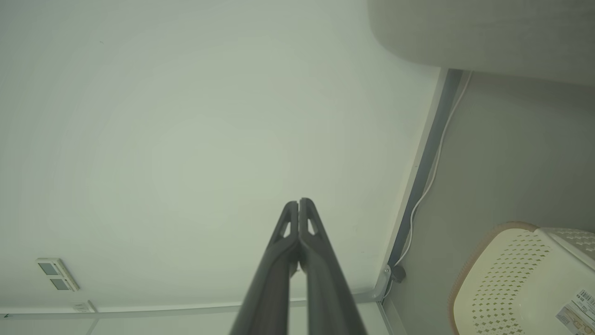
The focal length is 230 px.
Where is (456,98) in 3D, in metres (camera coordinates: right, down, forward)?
(0.461, -0.249, 0.641)

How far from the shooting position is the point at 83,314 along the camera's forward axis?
91.5 cm

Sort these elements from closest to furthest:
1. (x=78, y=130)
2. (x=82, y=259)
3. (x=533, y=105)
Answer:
1. (x=533, y=105)
2. (x=78, y=130)
3. (x=82, y=259)

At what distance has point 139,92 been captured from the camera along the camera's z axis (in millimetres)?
559

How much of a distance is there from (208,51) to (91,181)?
51.4cm

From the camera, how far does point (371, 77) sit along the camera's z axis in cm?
60.8

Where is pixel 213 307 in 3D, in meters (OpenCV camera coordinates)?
(-0.357, 0.532, 0.979)

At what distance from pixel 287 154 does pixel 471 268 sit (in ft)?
1.687

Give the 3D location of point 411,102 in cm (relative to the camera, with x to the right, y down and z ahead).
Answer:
(33.5, -24.0, 65.7)

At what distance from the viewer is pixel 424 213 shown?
2.613 ft

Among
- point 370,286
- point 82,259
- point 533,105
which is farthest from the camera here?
point 370,286

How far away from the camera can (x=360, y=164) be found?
0.738 m

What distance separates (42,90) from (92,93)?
0.116m

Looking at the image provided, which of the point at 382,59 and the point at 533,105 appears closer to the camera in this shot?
the point at 533,105

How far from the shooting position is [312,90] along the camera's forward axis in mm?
607

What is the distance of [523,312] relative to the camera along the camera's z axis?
1.440 ft

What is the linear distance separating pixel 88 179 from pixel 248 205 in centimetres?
47.0

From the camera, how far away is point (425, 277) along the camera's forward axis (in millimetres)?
794

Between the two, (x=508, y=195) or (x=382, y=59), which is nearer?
(x=508, y=195)

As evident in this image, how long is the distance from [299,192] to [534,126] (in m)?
0.588

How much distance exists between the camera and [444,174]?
695 mm

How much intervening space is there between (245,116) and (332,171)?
0.315m

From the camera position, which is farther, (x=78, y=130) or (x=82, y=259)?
(x=82, y=259)
